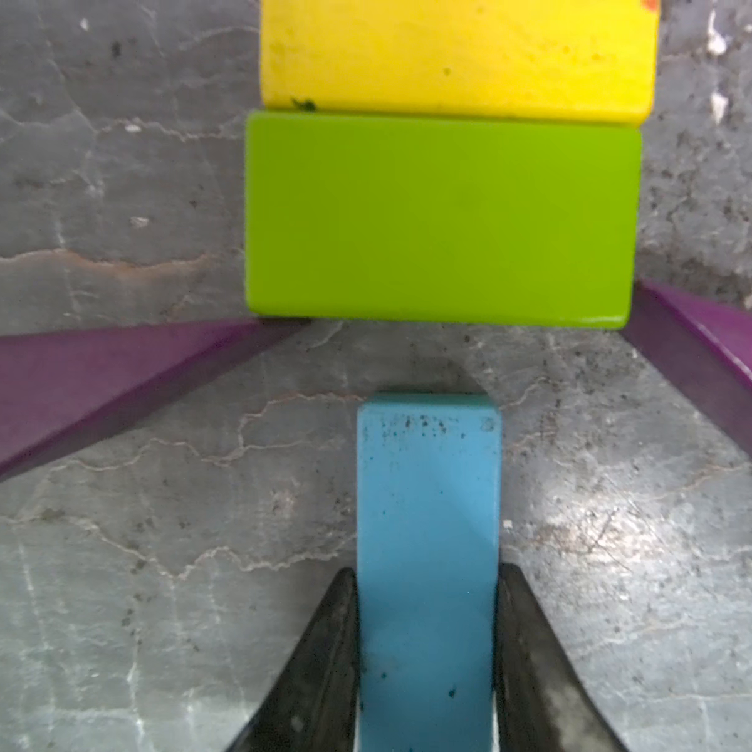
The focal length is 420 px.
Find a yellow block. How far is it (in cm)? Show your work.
Position in the image: (489, 58)
Opposite edges: (261, 62), (655, 62)
Apparent span = 655 - 261 = 394 px
Real span ≈ 5.9 cm
Distance from the camera = focal length × real span / apparent span = 420 × 5.9 / 394 = 6.3 cm
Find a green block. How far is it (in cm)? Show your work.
Position in the image: (410, 217)
Opposite edges: (246, 212), (635, 227)
Apparent span = √((635 - 246)² + (227 - 212)²) = 389 px
Real span ≈ 5.9 cm
Distance from the camera = focal length × real span / apparent span = 420 × 5.9 / 389 = 6.4 cm
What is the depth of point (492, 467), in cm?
8.1
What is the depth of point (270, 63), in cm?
6.2
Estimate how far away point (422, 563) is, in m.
0.081
